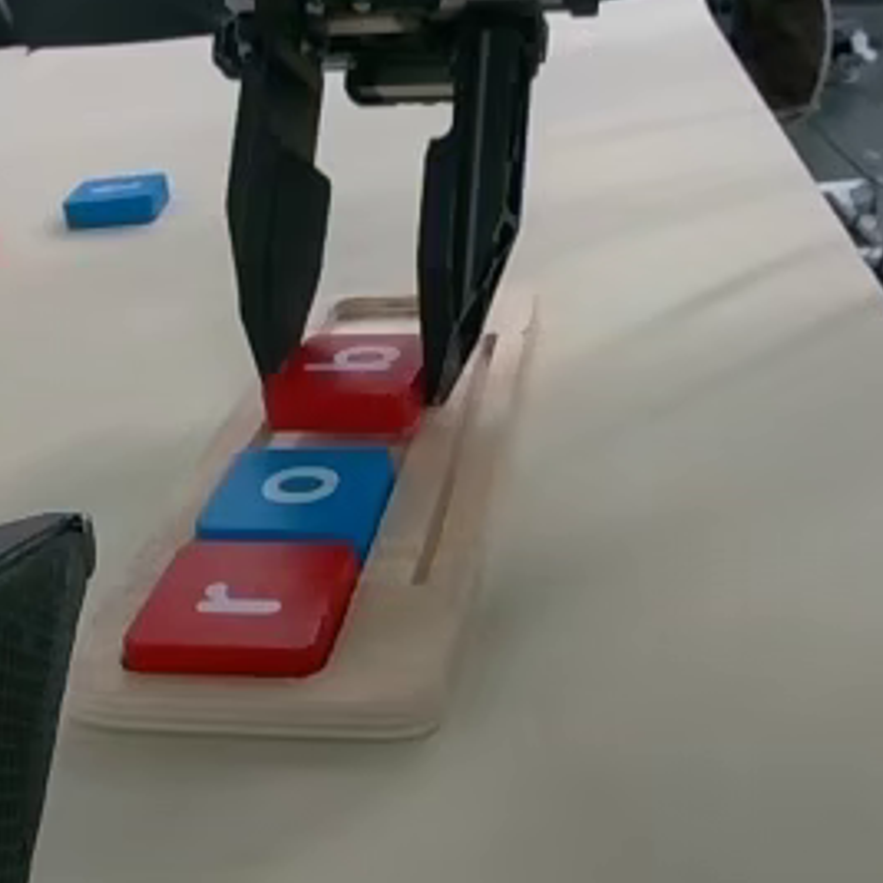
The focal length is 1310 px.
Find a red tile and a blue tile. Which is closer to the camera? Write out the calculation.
Red tile: at (246, 610), depth: about 19.7 cm
Blue tile: at (282, 494), depth: about 22.7 cm
Depths: 19.7 < 22.7
Answer: red tile
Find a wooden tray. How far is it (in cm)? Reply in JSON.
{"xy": [385, 686], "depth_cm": 18.7}
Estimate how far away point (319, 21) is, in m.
0.244
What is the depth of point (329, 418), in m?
0.253
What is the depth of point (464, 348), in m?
0.258
